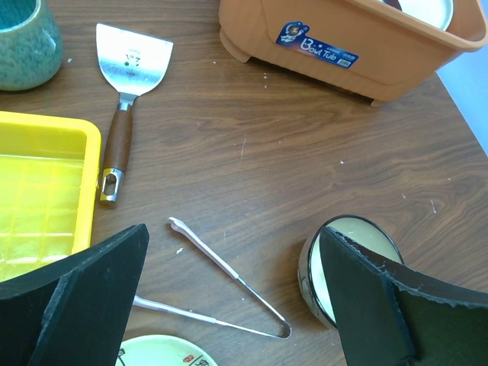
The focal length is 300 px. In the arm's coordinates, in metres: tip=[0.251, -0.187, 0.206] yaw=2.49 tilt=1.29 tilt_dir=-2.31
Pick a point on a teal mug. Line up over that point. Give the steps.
Teal mug: pixel (31, 43)
Going straight down, the gripper lands at: (181, 282)
Offset right in the image ≈ -0.175 m
Offset up in the image ≈ 0.206 m
Image right, in the arm's axes = (cos(yaw), sin(yaw)) = (cos(2.49), sin(2.49)) = (-0.795, 0.606)
Image up, in the arm's axes = (-sin(yaw), cos(yaw)) = (-0.606, -0.795)
Move = offset right × image right + offset up × image up = -0.175 × (-0.795, 0.606) + 0.206 × (-0.606, -0.795) = (0.014, -0.270) m
New position = tip + move = (0.251, -0.187) + (0.014, -0.270) = (0.265, -0.457) m
Distance to move = √(0.014² + (-0.270)²) = 0.270 m
Lined up before moving (within 0.02 m)? 0.270 ≥ 0.02, so no
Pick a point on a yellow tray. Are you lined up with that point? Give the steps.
Yellow tray: pixel (49, 154)
Going straight down, the gripper lands at: (181, 282)
Offset right in the image ≈ -0.150 m
Offset up in the image ≈ 0.119 m
Image right, in the arm's axes = (cos(yaw), sin(yaw)) = (cos(2.49), sin(2.49)) = (-0.795, 0.606)
Image up, in the arm's axes = (-sin(yaw), cos(yaw)) = (-0.606, -0.795)
Move = offset right × image right + offset up × image up = -0.150 × (-0.795, 0.606) + 0.119 × (-0.606, -0.795) = (0.047, -0.186) m
New position = tip + move = (0.251, -0.187) + (0.047, -0.186) = (0.298, -0.373) m
Distance to move = √(0.047² + (-0.186)²) = 0.192 m
Lined up (within 0.02 m)? 0.192 ≥ 0.02, so no
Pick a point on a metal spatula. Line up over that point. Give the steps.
Metal spatula: pixel (133, 59)
Going straight down, the gripper lands at: (181, 282)
Offset right in the image ≈ -0.090 m
Offset up in the image ≈ 0.262 m
Image right, in the arm's axes = (cos(yaw), sin(yaw)) = (cos(2.49), sin(2.49)) = (-0.795, 0.606)
Image up, in the arm's axes = (-sin(yaw), cos(yaw)) = (-0.606, -0.795)
Move = offset right × image right + offset up × image up = -0.090 × (-0.795, 0.606) + 0.262 × (-0.606, -0.795) = (-0.087, -0.263) m
New position = tip + move = (0.251, -0.187) + (-0.087, -0.263) = (0.164, -0.450) m
Distance to move = √((-0.087)² + (-0.263)²) = 0.277 m
Lined up before moving (within 0.02 m)? 0.277 ≥ 0.02, so no
